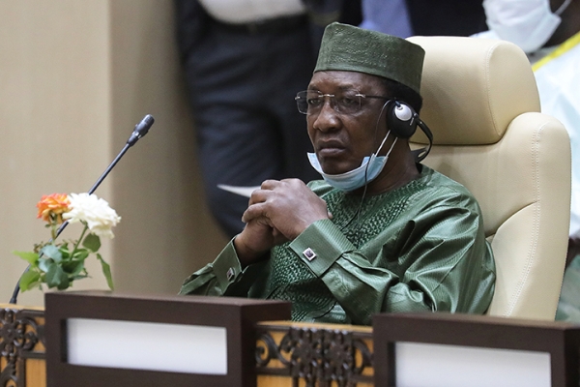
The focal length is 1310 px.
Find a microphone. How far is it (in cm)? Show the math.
Position in the image: (130, 141)
Endpoints: (9, 302), (152, 116)
Apparent span = sqrt((152 - 9)^2 + (302 - 116)^2) = 235 px
Actual span: about 45.2 cm
Distance from the camera = focal length * actual span / apparent span = 1310 * 45.2 / 235 = 252.0 cm
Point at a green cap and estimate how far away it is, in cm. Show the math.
Position in the image: (370, 54)
Endpoints: (321, 44), (421, 66)
Apparent span = sqrt((421 - 321)^2 + (66 - 44)^2) = 102 px
Actual span: about 20.1 cm
Distance from the camera = focal length * actual span / apparent span = 1310 * 20.1 / 102 = 258.1 cm
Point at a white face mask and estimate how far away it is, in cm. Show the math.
Position in the image: (356, 173)
Endpoints: (324, 178), (388, 159)
Apparent span = sqrt((388 - 324)^2 + (178 - 159)^2) = 67 px
Actual span: about 13.0 cm
Distance from the camera = focal length * actual span / apparent span = 1310 * 13.0 / 67 = 254.2 cm
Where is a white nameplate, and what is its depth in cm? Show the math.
Position in the image: (146, 345)
Endpoints: (67, 340), (225, 351)
Apparent span = sqrt((225 - 67)^2 + (351 - 340)^2) = 158 px
Actual span: about 24.4 cm
Distance from the camera = focal length * actual span / apparent span = 1310 * 24.4 / 158 = 202.3 cm
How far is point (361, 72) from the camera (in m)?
2.546
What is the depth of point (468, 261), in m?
2.390
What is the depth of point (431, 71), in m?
2.665
